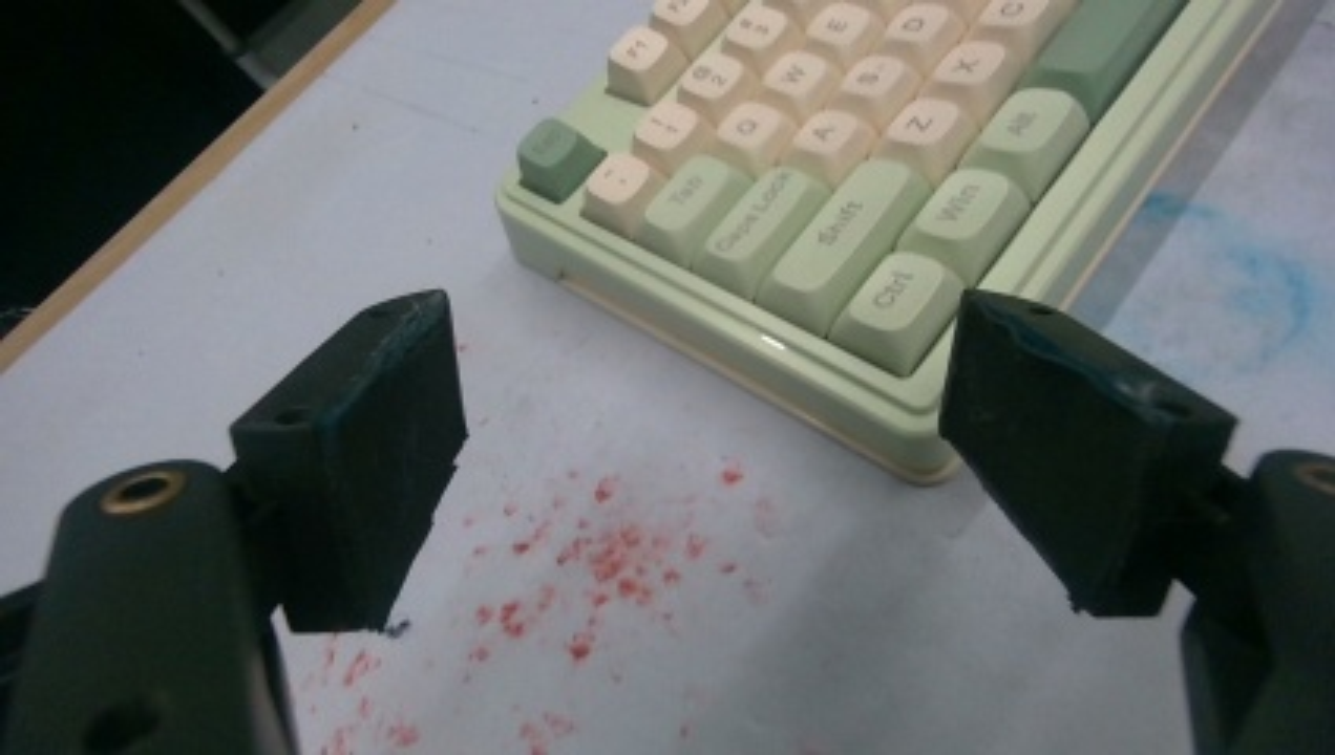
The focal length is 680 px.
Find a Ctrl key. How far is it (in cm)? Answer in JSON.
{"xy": [895, 316], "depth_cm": 12.7}
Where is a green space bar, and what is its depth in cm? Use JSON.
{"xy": [1100, 45], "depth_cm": 14.2}
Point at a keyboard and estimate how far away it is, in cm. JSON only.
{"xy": [817, 165], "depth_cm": 15.3}
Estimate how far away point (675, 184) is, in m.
0.163
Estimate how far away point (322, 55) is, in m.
0.419
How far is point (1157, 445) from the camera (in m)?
0.069
